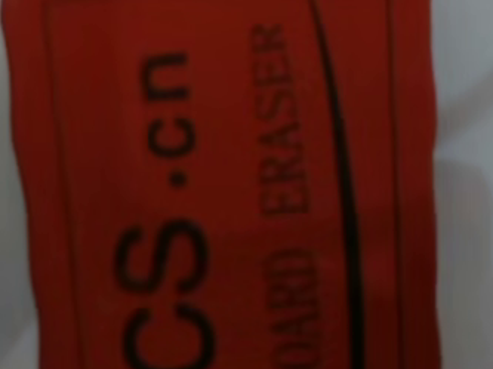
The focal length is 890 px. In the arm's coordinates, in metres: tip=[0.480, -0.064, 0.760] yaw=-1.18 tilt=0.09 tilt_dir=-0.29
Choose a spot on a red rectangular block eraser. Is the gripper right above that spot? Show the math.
Red rectangular block eraser: at (222, 185)
Going straight down, the gripper lands at: (178, 318)
Offset right in the image ≈ 0.006 m
Offset up in the image ≈ 0.019 m
Image right, in the arm's axes = (cos(yaw), sin(yaw)) = (cos(-1.18), sin(-1.18)) = (0.381, -0.925)
Image up, in the arm's axes = (-sin(yaw), cos(yaw)) = (0.925, 0.381)
Move = offset right · image right + offset up · image up = 0.006 · (0.381, -0.925) + 0.019 · (0.925, 0.381) = (0.020, 0.002) m
Target = tip + move = (0.480, -0.064) + (0.020, 0.002) = (0.500, -0.062) m
Length of the move = √(0.020² + 0.002²) = 0.02010 m
Lined up (within 0.02 m)? 0.02010 ≥ 0.02, so no
